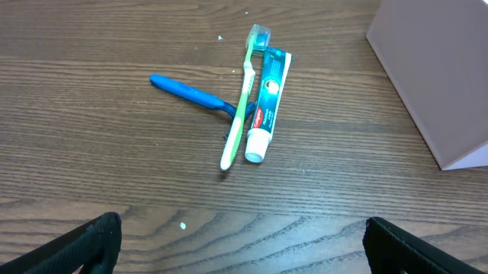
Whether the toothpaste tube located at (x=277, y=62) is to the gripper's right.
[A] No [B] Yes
B

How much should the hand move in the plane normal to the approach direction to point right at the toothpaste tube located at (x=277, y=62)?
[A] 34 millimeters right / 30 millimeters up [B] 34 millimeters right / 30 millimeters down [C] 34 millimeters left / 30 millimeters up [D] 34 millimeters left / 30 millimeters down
A

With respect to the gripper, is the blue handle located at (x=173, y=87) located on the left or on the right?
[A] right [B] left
B

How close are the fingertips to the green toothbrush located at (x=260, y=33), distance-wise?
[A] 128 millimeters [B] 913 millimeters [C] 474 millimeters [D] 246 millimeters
D

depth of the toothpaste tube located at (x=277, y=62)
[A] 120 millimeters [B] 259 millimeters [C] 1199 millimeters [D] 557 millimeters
B

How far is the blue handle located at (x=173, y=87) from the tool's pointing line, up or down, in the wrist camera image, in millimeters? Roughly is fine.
10 millimeters up.

